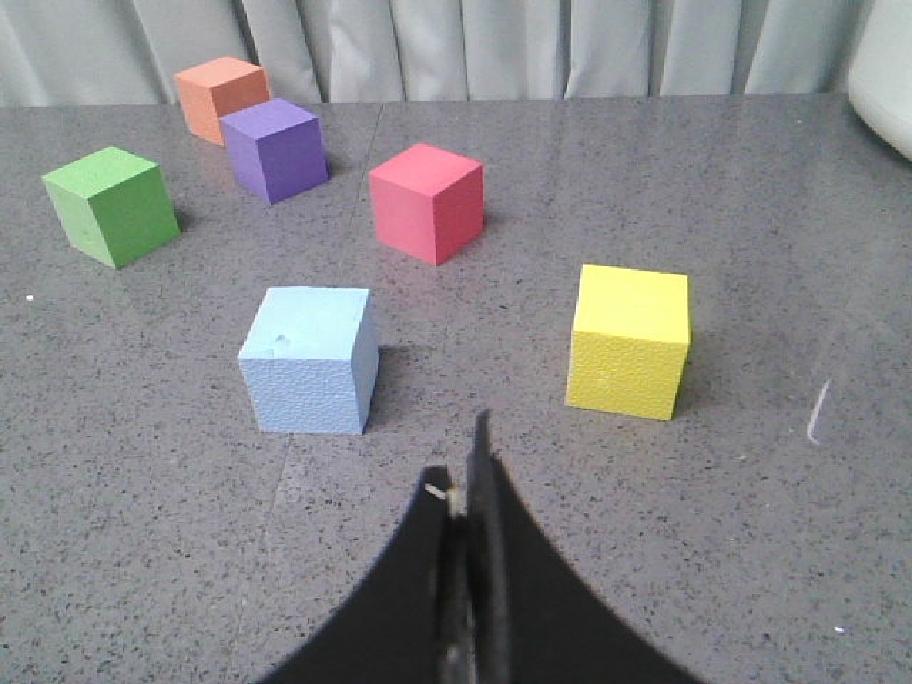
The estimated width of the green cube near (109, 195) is 3.2 in.
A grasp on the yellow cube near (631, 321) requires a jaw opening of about 2.3 in.
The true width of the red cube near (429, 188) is 3.2 in.
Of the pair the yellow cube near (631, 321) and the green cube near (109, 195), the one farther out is the green cube.
